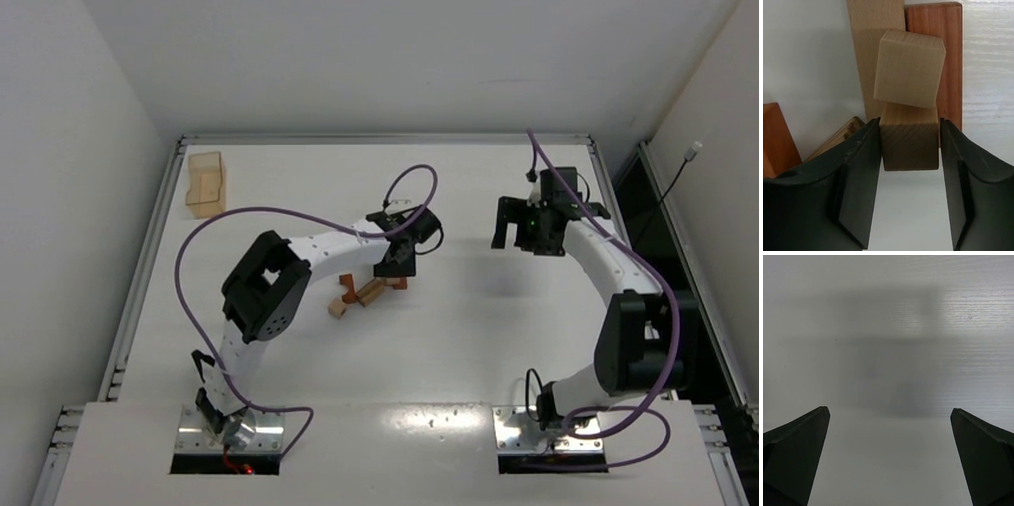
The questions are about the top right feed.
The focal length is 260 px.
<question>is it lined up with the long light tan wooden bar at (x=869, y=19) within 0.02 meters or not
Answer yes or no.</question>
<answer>no</answer>
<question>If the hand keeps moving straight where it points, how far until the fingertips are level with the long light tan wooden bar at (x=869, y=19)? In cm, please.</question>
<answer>3.8 centimeters</answer>
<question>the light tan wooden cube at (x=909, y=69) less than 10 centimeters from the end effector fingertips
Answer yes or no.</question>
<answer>yes</answer>
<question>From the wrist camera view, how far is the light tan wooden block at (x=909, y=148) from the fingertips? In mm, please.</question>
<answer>22 millimeters</answer>
